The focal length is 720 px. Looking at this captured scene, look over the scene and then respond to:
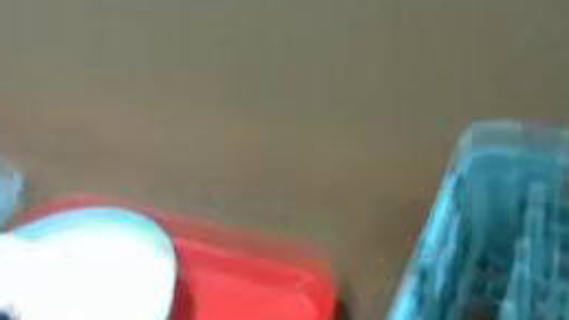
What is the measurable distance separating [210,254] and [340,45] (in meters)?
0.213

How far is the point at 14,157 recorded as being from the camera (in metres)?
0.765

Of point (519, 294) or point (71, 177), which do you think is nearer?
point (519, 294)

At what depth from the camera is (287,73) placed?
2.242ft

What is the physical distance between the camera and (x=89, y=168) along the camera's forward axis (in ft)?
2.399

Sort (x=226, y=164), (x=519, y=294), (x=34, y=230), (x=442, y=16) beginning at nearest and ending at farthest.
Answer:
(x=519, y=294) < (x=442, y=16) < (x=34, y=230) < (x=226, y=164)

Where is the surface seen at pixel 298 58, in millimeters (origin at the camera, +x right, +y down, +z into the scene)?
(15, -95, 666)

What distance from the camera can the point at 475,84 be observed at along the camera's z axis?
0.601 metres

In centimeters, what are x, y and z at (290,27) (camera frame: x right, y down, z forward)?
(0.6, -12.1, 64.8)

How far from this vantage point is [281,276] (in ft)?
1.876

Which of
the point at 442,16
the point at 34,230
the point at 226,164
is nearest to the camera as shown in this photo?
the point at 442,16

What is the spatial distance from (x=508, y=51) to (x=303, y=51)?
18.9 centimetres

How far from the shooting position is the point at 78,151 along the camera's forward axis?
0.759m

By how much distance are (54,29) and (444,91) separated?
0.427 m

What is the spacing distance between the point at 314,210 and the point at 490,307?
0.608 ft

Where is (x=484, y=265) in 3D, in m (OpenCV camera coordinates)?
(0.150, 0.079, 0.532)

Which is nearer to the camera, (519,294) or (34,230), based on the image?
(519,294)

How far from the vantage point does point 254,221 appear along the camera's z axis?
2.080 ft

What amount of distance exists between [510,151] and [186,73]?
1.171ft

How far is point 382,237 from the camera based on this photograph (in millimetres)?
594

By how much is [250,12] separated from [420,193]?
22.6cm

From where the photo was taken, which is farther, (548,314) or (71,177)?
(71,177)

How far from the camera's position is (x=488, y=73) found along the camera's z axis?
589 millimetres
